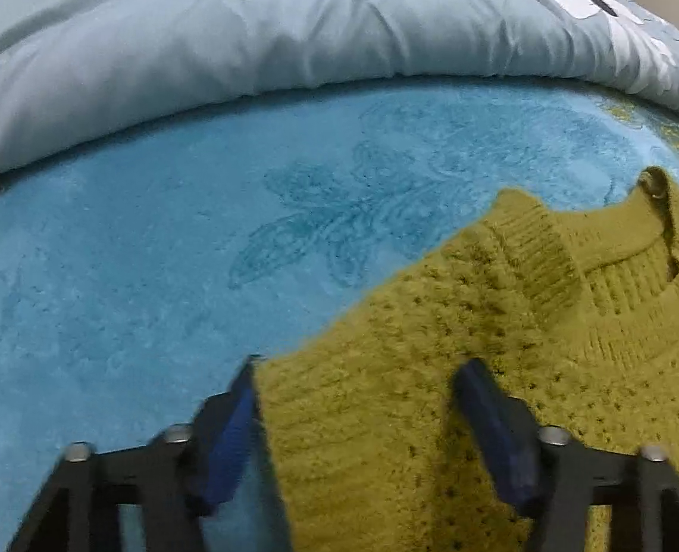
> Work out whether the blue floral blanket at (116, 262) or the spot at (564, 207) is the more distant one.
the spot at (564, 207)
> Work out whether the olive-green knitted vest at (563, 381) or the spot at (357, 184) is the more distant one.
the spot at (357, 184)
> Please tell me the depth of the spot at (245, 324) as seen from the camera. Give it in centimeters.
about 14.0 centimeters
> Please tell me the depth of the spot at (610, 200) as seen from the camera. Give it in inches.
about 7.3 inches
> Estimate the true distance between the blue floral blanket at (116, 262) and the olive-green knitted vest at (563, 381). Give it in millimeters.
about 193 millimeters
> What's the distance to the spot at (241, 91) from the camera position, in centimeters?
about 19.3 centimeters
